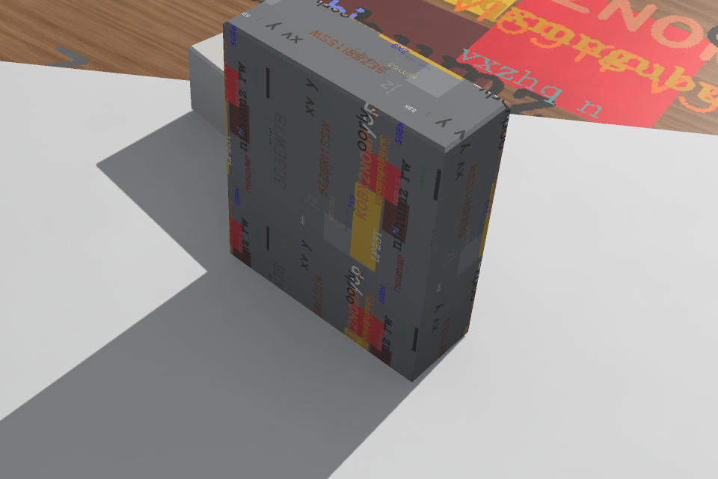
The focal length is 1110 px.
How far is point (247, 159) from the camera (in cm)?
30.6
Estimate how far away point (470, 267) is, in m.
0.297
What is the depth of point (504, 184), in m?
0.370
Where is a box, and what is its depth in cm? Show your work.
Position in the image: (359, 177)
Edges: (226, 115), (482, 254)
Size in pixels = √((482 − 226)² + (254 − 115)²) = 291 px
Physical size ≈ 7.9 cm
Depth = focal length × physical size / size in pixels = 1110 × 7.9 / 291 = 30.1 cm
